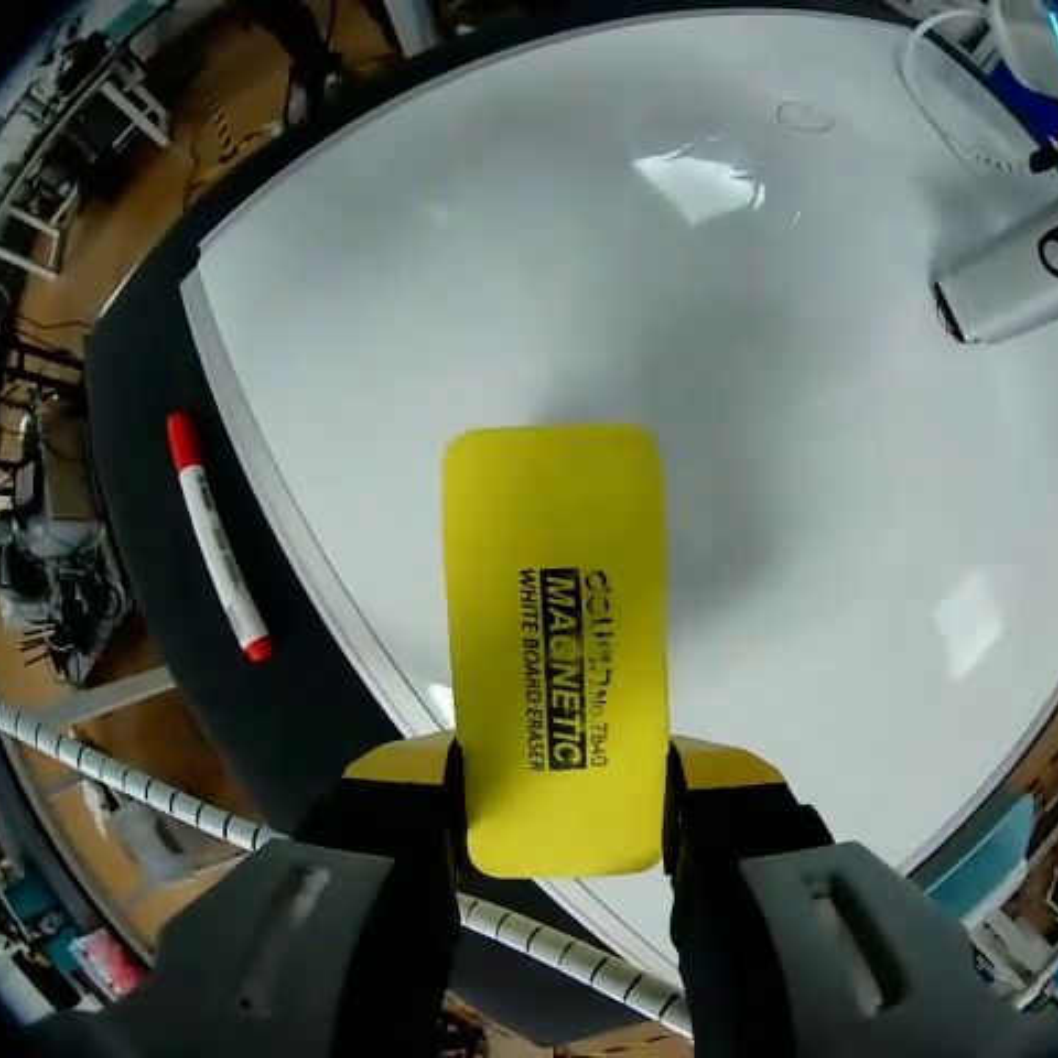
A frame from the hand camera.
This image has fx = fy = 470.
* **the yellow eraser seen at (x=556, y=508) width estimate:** 4.2 centimeters
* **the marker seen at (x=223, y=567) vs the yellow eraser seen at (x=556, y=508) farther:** The marker
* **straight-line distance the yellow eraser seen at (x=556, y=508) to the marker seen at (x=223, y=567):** 18.7 centimeters
